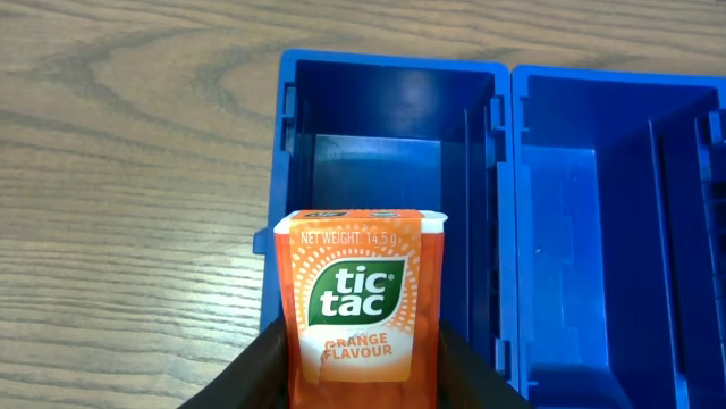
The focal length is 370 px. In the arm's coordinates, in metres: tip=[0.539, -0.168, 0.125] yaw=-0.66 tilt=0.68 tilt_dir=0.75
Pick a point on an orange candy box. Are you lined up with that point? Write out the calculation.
Orange candy box: at (363, 273)
Going straight down, the gripper lands at: (356, 341)
Error right in the picture ≈ -0.001 m
Error up in the picture ≈ 0.017 m
Picture right, in the arm's axes = (cos(yaw), sin(yaw)) = (cos(-0.66), sin(-0.66)) = (0.790, -0.613)
Picture up, in the arm's axes = (-sin(yaw), cos(yaw)) = (0.613, 0.790)
Move = error right · picture right + error up · picture up = -0.001 · (0.790, -0.613) + 0.017 · (0.613, 0.790) = (0.010, 0.014) m
Goal = tip + move = (0.539, -0.168) + (0.010, 0.014) = (0.549, -0.154) m
Distance to move = √(0.010² + 0.014²) = 0.017 m
Lined up (within 0.02 m)? 0.017 < 0.02, so yes
